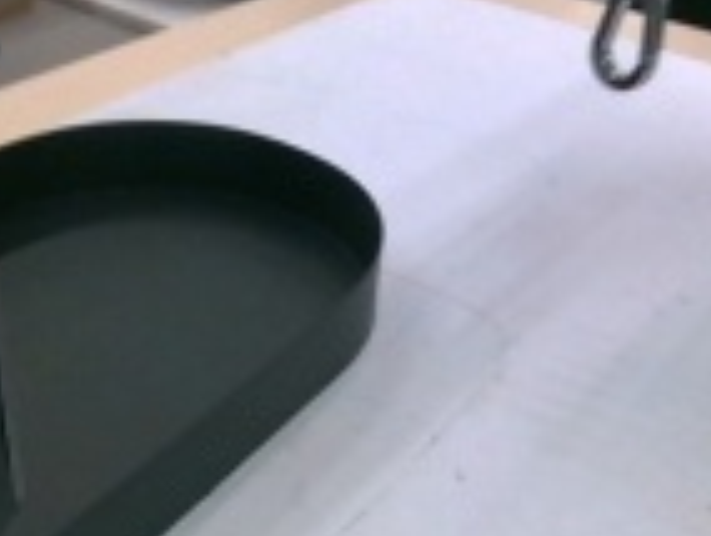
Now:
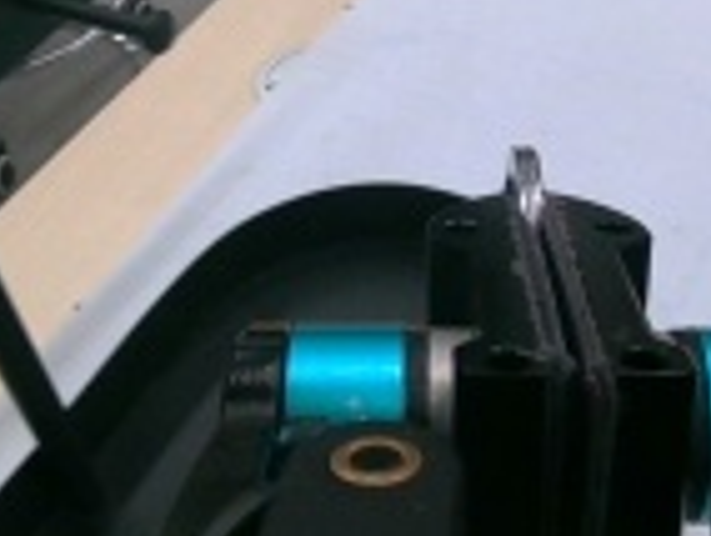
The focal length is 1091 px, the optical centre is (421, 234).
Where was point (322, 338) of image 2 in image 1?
moved
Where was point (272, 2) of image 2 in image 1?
[159, 54]
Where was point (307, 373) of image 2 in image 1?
moved
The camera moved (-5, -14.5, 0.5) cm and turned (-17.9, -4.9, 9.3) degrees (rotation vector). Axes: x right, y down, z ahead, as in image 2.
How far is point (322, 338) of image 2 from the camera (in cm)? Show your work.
Same point in image 1: it moved, so can't triangulate
Estimated depth ≈ 9.1 cm
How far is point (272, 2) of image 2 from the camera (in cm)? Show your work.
Same point in image 1: (159, 54)
Lens distortion: small
Without the rotation = (159, 54) rotated by (17.9, 4.9, -9.3) degrees = (178, -276)
Disparity in y = -276 - 2 = -278 px
Pixels from centre = -276 - 234 = -510 px
Depth = (focal length · move down - pixels from centre · move ahead) / disparity = (1091 · (-14.5) - (-510) · 0.5) / (-278) = (-15819.5 - (-255)) / (-278) = -15564.5 / (-278) = 56.0 cm
